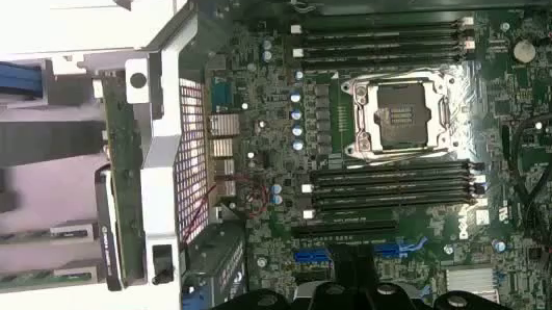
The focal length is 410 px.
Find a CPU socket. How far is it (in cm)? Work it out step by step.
Position in the image: (400, 108)
Edges: (355, 119), (448, 111)
Size in the image = √((448 - 355)² + (119 - 111)²) = 93 px
Real size ≈ 8.3 cm
Distance = focal length × real size / size in the image = 410 × 8.3 / 93 = 36.6 cm
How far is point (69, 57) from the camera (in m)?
0.25
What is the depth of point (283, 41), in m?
0.36
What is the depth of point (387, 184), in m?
0.36
